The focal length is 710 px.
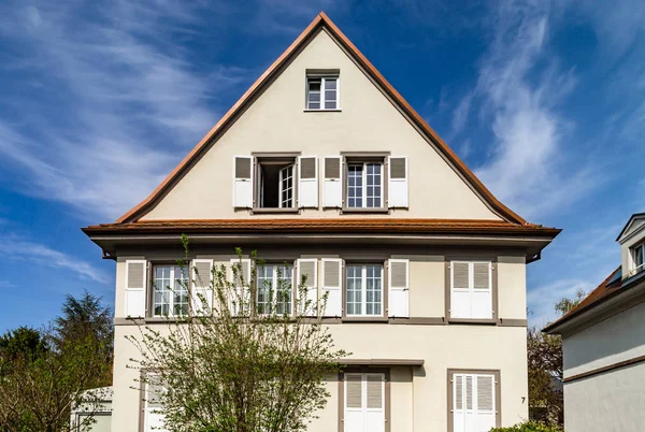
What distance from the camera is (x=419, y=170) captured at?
1872 centimetres

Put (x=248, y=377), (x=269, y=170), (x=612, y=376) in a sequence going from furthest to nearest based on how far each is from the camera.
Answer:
(x=269, y=170) > (x=612, y=376) > (x=248, y=377)

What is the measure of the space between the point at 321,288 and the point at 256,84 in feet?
19.1

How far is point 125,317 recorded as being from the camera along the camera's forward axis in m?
18.0

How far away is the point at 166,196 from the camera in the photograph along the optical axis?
18.8 m

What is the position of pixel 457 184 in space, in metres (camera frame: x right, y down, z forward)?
(3.52, -0.83, 18.56)

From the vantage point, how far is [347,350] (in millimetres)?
17562

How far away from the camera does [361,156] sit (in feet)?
62.2

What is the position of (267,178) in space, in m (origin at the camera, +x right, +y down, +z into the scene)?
(-1.56, -1.05, 20.09)

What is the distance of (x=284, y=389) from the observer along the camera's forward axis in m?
12.5

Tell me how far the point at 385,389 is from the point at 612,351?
5398 mm

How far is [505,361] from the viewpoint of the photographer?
17484mm

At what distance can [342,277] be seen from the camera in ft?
58.8

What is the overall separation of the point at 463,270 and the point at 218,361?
790 cm

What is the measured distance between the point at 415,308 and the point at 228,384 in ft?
22.3

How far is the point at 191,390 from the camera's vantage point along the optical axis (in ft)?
40.7

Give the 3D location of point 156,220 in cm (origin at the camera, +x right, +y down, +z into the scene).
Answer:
(-434, 13, 1861)

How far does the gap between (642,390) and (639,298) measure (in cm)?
187

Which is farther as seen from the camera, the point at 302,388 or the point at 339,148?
the point at 339,148

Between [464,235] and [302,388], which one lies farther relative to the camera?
[464,235]

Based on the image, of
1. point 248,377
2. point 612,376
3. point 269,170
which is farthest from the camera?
point 269,170

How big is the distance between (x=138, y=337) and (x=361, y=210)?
6.56 meters

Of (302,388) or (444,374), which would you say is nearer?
(302,388)
